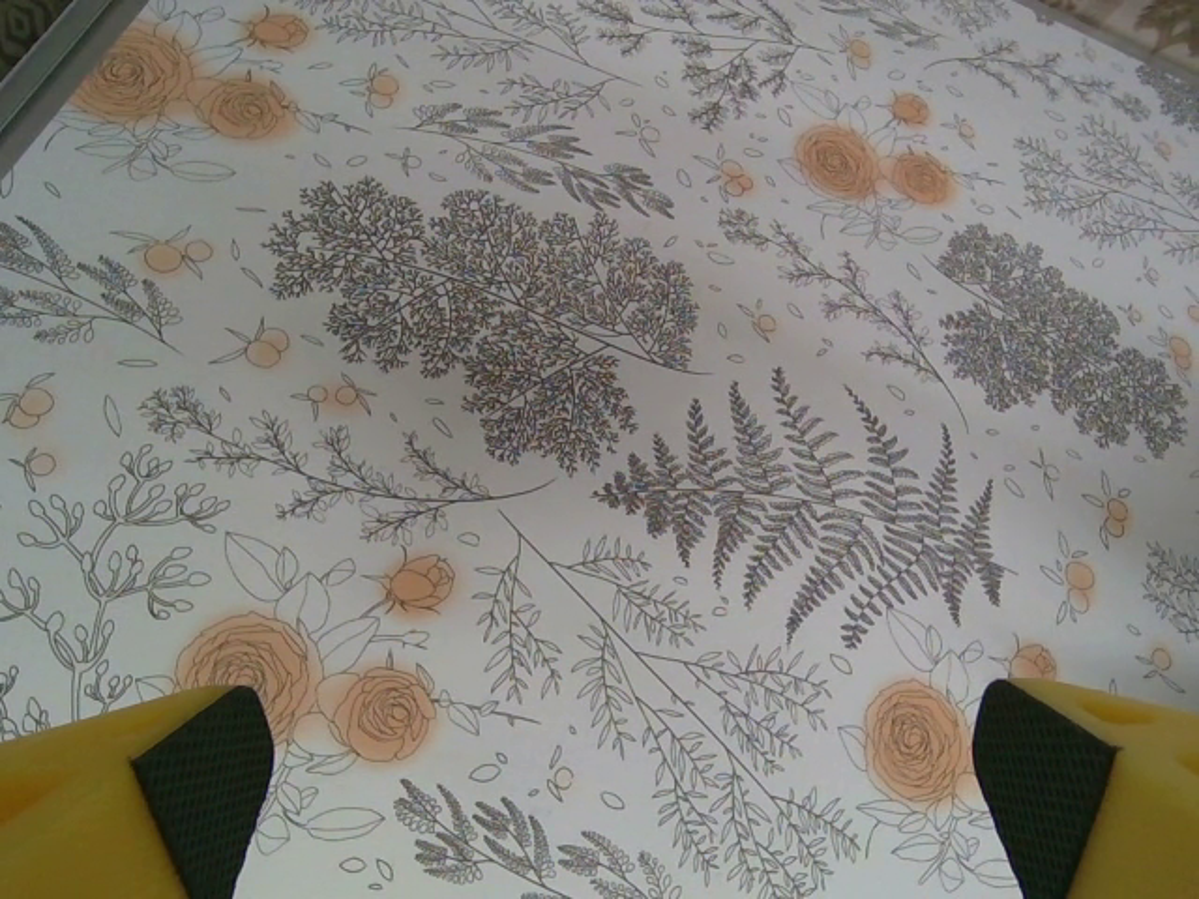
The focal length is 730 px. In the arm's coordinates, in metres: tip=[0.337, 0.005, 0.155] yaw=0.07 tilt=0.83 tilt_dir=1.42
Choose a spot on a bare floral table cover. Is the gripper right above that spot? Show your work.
Bare floral table cover: at (613, 401)
Going straight down, the gripper lands at: (509, 720)
Error right in the picture ≈ 0.033 m
Error up in the picture ≈ 0.107 m
Picture right, in the arm's axes = (cos(yaw), sin(yaw)) = (cos(0.07), sin(0.07)) = (0.998, 0.070)
Picture up, in the arm's axes = (-sin(yaw), cos(yaw)) = (-0.070, 0.998)
Move = error right × picture right + error up × picture up = 0.033 × (0.998, 0.070) + 0.107 × (-0.070, 0.998) = (0.025, 0.109) m
Goal = tip + move = (0.337, 0.005) + (0.025, 0.109) = (0.362, 0.114) m
Length of the move = √(0.025² + 0.109²) = 0.112 m
Lined up (within 0.02 m)? 0.112 ≥ 0.02, so no
